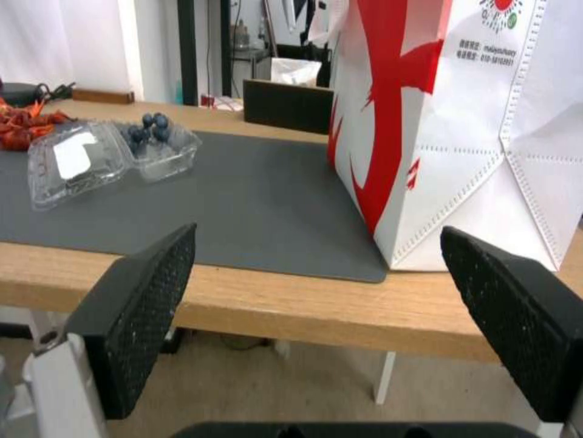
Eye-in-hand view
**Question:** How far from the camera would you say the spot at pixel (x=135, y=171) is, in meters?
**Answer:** 0.444 meters

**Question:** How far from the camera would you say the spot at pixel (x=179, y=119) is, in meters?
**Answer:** 0.724 meters

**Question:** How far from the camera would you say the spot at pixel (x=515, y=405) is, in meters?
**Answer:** 1.152 meters

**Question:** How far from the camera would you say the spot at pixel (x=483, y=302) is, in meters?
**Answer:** 0.096 meters

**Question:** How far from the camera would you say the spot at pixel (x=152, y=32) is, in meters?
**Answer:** 0.887 meters

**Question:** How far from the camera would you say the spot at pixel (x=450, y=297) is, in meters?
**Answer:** 0.279 meters

